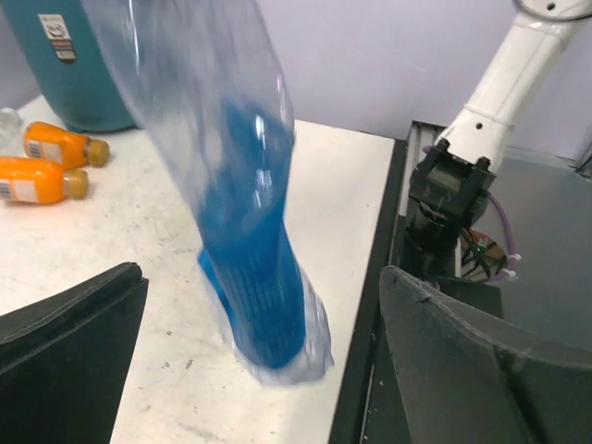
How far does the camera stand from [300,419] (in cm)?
38.3

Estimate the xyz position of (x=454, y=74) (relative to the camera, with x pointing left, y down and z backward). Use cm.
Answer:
(-26.9, -25.1, -69.7)

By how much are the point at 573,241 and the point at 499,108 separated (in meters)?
0.287

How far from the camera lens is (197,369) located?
40.9 centimetres

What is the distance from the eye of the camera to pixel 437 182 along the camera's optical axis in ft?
1.486

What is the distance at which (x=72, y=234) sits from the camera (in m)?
0.526

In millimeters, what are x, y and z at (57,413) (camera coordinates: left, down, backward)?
(54, 44, -87)

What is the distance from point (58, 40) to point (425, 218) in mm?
560

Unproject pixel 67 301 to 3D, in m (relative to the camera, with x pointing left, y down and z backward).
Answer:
(0.058, 0.020, -0.098)

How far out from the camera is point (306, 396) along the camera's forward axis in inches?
15.72

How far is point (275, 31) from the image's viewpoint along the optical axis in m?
0.724

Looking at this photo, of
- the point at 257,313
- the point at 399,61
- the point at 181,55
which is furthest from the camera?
the point at 399,61

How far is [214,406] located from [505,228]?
0.465 metres

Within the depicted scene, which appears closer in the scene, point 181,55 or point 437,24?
point 181,55

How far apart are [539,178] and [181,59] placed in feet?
2.430

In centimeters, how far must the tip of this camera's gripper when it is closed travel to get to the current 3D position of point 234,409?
29.1

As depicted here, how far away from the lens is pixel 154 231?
54.1cm

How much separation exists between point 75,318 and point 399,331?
0.092 m

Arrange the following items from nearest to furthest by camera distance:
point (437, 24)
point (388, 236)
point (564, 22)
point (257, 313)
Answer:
point (257, 313) < point (564, 22) < point (388, 236) < point (437, 24)

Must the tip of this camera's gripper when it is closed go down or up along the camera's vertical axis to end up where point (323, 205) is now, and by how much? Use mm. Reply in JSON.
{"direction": "up", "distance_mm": 43}

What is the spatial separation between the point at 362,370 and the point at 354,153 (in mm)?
394

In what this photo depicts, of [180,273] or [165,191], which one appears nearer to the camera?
[180,273]

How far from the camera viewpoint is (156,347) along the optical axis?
423mm

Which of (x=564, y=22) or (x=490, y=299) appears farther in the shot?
(x=490, y=299)

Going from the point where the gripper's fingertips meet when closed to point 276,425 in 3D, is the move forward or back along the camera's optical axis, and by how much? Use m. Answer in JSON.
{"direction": "forward", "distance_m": 0.229}

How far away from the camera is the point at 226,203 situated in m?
0.096

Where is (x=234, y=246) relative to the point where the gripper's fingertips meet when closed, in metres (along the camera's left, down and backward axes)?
(0.002, -0.013, 0.048)
